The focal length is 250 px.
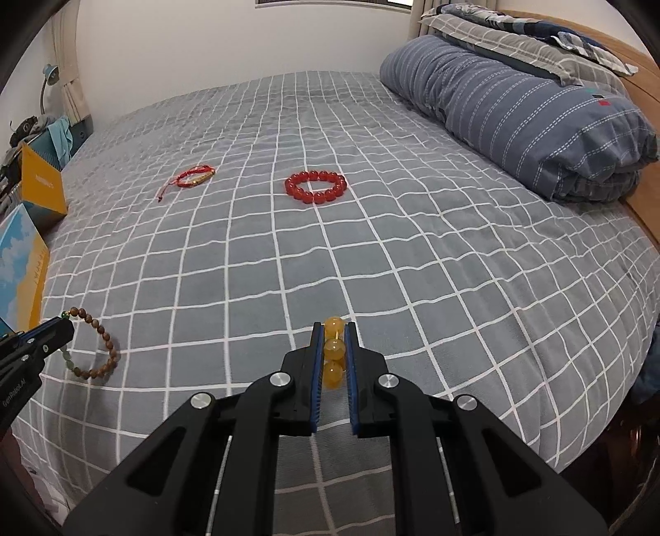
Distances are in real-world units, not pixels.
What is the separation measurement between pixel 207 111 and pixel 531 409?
3.410 feet

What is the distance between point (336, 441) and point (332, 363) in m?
0.066

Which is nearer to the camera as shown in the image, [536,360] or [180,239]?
[536,360]

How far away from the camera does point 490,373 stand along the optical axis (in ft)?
0.503

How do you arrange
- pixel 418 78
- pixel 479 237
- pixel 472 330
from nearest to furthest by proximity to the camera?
1. pixel 472 330
2. pixel 479 237
3. pixel 418 78

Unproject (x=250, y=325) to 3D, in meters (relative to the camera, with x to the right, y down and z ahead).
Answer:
(-0.065, 0.043, 0.182)

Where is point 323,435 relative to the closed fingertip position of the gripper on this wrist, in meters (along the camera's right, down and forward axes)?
(-0.009, 0.065, 0.001)

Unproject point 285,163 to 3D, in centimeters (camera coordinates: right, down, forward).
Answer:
(-7.9, -16.3, 36.7)

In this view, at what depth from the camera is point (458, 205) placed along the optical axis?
0.934 ft

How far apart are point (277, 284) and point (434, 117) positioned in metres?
0.706

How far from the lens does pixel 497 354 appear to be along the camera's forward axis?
16.3cm

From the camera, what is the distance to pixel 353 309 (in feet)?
0.636

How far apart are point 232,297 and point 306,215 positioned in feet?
0.404

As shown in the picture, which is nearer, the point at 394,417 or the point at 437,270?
the point at 394,417

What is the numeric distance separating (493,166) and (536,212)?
15.3 centimetres

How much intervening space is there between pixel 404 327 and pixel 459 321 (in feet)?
0.159

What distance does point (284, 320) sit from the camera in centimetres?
18.6

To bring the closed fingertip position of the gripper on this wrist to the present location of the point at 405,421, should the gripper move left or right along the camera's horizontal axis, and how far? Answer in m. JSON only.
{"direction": "right", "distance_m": 0.017}

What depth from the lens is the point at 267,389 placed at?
67 mm

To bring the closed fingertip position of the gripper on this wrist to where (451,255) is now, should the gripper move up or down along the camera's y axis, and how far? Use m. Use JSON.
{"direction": "up", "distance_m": 0.050}

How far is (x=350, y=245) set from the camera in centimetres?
23.8

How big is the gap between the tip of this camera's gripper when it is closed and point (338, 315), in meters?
0.061

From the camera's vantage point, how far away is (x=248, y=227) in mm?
254

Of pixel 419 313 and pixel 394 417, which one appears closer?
pixel 394 417

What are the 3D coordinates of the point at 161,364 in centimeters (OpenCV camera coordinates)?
(-13.3, 7.3, 14.9)

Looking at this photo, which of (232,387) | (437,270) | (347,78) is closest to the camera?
(232,387)

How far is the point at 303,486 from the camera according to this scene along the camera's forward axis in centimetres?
10.7
